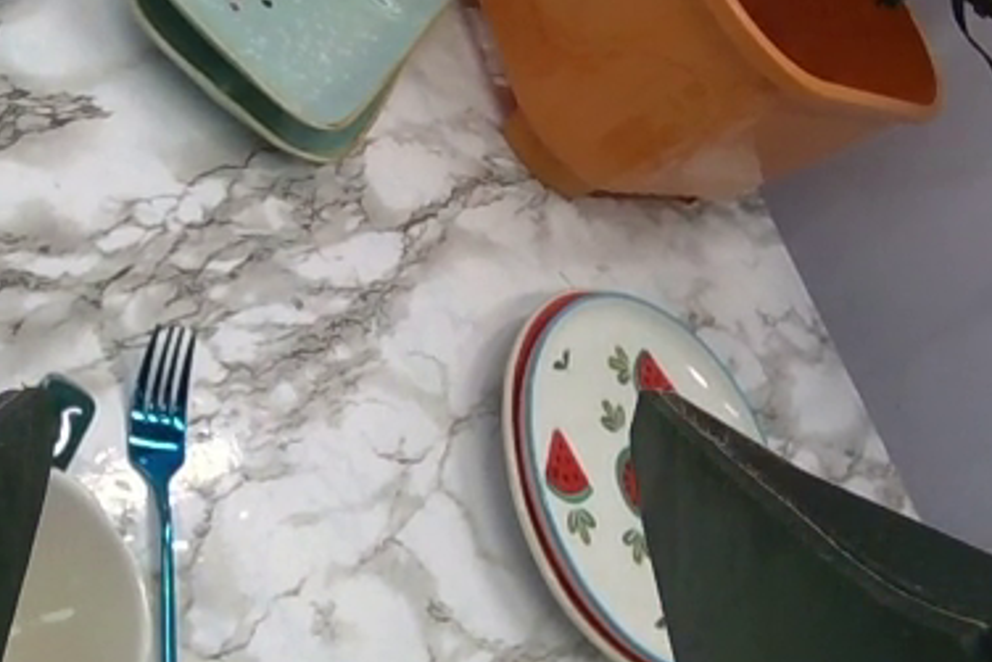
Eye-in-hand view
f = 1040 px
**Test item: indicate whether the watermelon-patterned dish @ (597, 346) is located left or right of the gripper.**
Right

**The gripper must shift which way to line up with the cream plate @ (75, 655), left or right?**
Left

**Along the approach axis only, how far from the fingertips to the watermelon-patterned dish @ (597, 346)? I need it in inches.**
10.2 inches

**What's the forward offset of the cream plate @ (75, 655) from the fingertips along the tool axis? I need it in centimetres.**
1.3 centimetres

